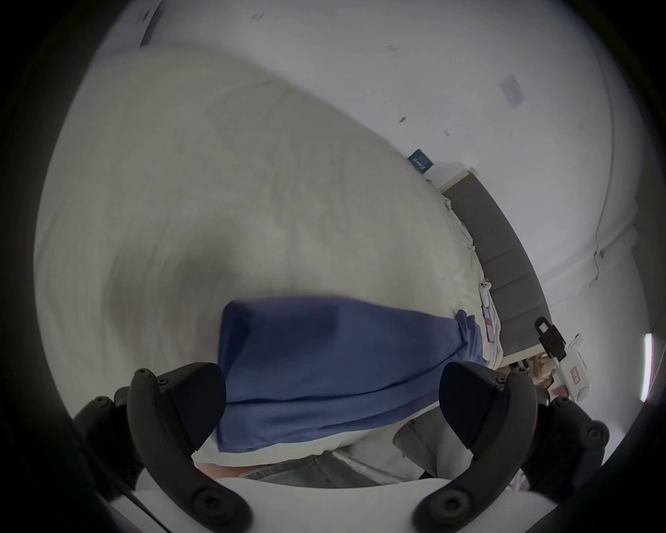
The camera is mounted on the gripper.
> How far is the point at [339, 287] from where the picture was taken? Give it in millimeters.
Roughly 232 millimeters from the viewpoint.
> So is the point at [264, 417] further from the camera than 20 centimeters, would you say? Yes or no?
No.
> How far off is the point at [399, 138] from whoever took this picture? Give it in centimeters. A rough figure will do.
Roughly 99 centimeters from the viewpoint.
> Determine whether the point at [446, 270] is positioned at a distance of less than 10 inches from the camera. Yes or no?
No.
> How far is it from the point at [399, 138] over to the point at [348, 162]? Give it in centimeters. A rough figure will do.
Roughly 86 centimeters in a straight line.
